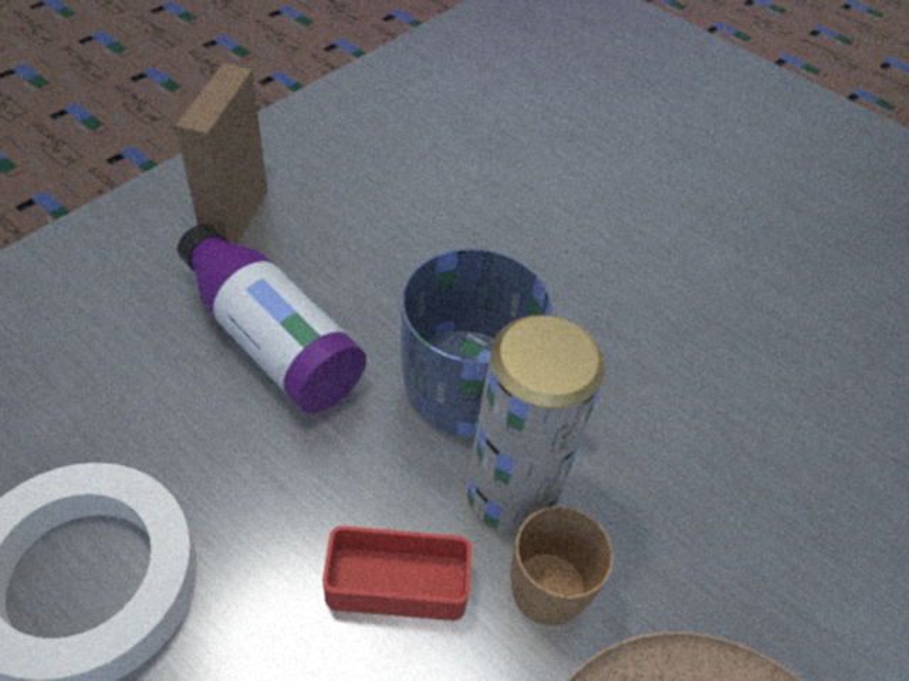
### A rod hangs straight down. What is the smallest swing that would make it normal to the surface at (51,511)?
90 degrees

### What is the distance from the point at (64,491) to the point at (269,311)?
146 millimeters

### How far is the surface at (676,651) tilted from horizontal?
40 degrees

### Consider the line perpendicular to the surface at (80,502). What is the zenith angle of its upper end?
90 degrees

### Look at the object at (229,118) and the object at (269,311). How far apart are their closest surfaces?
4 millimeters

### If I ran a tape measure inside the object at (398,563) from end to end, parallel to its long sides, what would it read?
70 millimeters

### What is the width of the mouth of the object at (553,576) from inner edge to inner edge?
46 millimeters

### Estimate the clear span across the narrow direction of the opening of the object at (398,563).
32 millimeters

